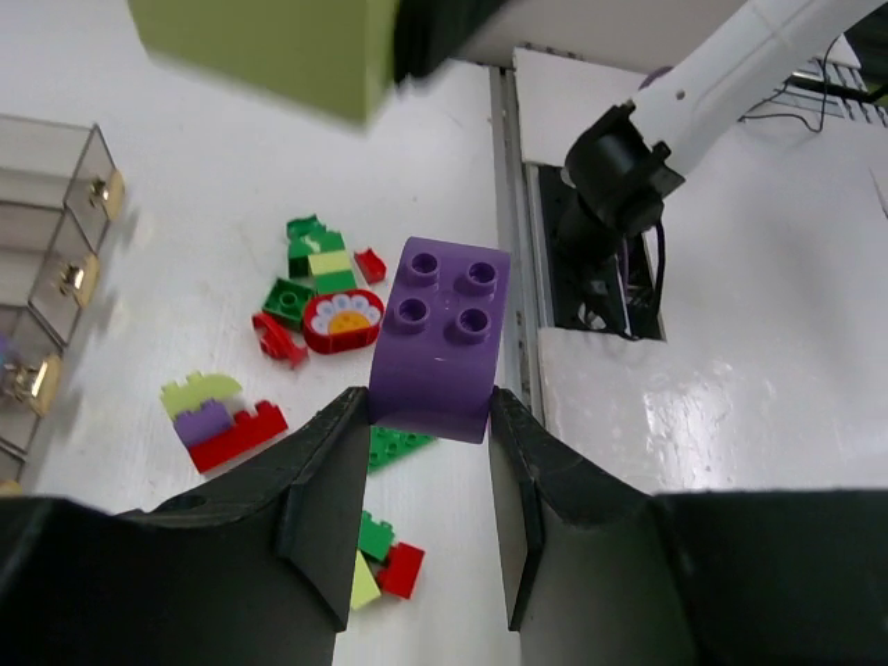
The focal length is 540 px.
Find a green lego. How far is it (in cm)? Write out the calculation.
Position in the image: (378, 534)
Edges: (365, 553), (380, 522)
Span in the image = √((380 - 365)² + (553 - 522)²) = 34 px
Actual span ≈ 2.2 cm
Depth = focal length · actual span / span in the image = 540 · 2.2 / 34 = 34.9 cm
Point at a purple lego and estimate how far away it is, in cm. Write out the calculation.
Position in the image: (436, 354)
Edges: (423, 433), (453, 244)
Span in the image = √((453 - 423)² + (433 - 244)²) = 191 px
Actual span ≈ 5.6 cm
Depth = focal length · actual span / span in the image = 540 · 5.6 / 191 = 15.8 cm
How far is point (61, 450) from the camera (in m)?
0.363
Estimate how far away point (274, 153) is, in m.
0.519
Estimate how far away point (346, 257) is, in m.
0.451
